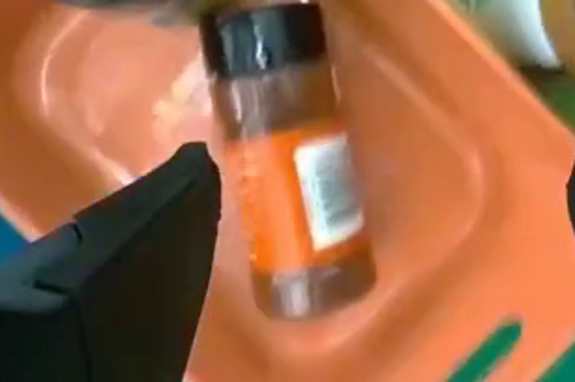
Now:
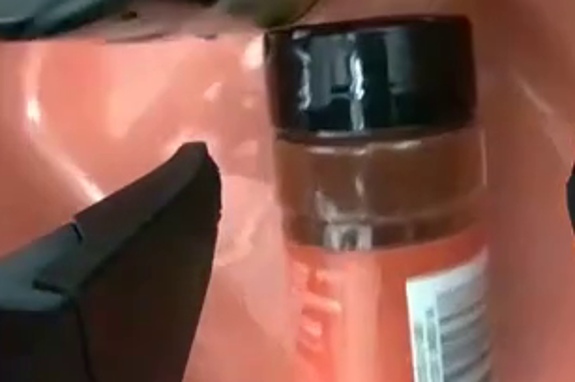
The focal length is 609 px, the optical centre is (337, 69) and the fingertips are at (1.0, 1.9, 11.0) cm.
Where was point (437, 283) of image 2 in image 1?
[312, 151]
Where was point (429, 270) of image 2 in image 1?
[306, 144]
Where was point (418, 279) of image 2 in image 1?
[301, 150]
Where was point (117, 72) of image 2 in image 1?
[104, 49]
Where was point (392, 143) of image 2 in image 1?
[278, 73]
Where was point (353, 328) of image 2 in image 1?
[267, 184]
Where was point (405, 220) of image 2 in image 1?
[290, 116]
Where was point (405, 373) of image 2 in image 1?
[300, 206]
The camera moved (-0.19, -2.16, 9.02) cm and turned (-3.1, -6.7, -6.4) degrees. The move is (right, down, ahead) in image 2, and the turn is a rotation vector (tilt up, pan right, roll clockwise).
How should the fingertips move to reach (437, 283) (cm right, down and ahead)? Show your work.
In image 1: (312, 151)
Lens distortion: small
With the camera's turn undone = (312, 151) rotated by (3.1, 6.7, 6.4) degrees = (376, 118)
Shift in y = 118 - 283 = -165 px
Pixels from centre = 118 - 69 = 49 px
Depth = (focal length * move down - pixels from centre * move ahead) / shift = (609 * (-2.16) - 49 * 9.02) / (-165) = (-1315.44 - 441.98) / (-165) = -1757.42 / (-165) = 10.7 cm
Right of the camera = (x - centre x) * depth / focal length = (437 - 337) * 10.7 / 609 = 1.8 cm
Down from the camera = (y - centre y) * depth / focal length = (283 - 69) * 10.7 / 609 = 3.8 cm
From the fingertips = (right, down, depth) - fingertips = (1.8, 3.8, 10.7) - (1.0, 1.9, 11.0) = (0.8, 1.9, -0.3) cm
Between the fingers? maybe
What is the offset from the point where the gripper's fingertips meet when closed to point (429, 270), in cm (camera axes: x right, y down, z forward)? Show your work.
In image 1: (306, 144)
Lens distortion: small
With the camera's turn undone = (306, 144) rotated by (3.1, 6.7, 6.4) degrees = (371, 111)
Shift in y = 111 - 270 = -159 px
Pixels from centre = 111 - 69 = 42 px
Depth = (focal length * move down - pixels from centre * move ahead) / shift = (609 * (-2.16) - 42 * 9.02) / (-159) = (-1315.44 - 378.84) / (-159) = -1694.28 / (-159) = 10.7 cm
Right of the camera = (x - centre x) * depth / focal length = (429 - 337) * 10.7 / 609 = 1.6 cm
Down from the camera = (y - centre y) * depth / focal length = (270 - 69) * 10.7 / 609 = 3.5 cm
From the fingertips = (right, down, depth) - fingertips = (1.6, 3.5, 10.7) - (1.0, 1.9, 11.0) = (0.6, 1.6, -0.3) cm
Between the fingers? maybe
